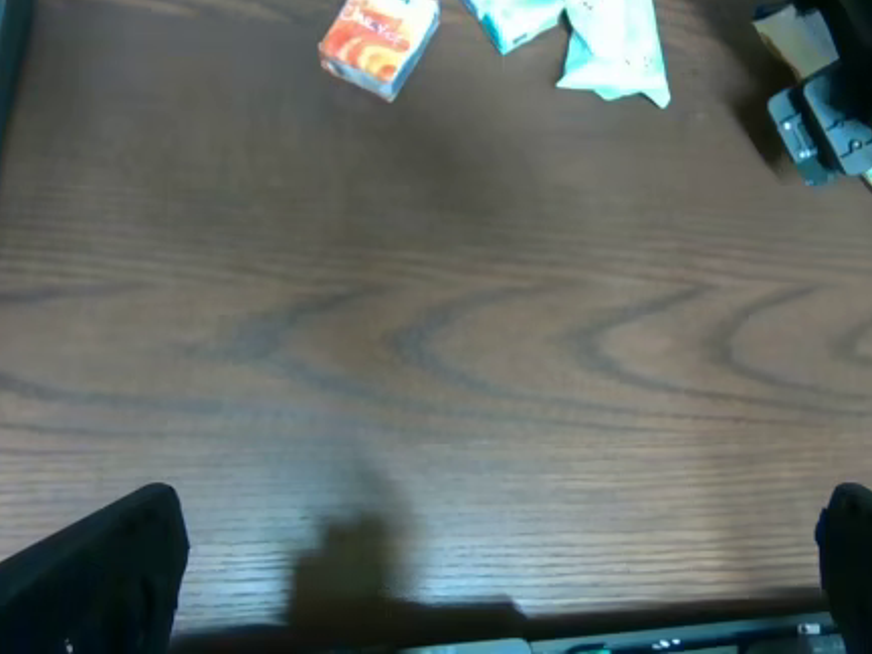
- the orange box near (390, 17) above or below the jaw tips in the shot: above
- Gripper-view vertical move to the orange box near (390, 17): up
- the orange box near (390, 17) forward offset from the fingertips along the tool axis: 15 inches
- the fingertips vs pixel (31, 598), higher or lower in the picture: higher
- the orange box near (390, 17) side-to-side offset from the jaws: 3 inches left
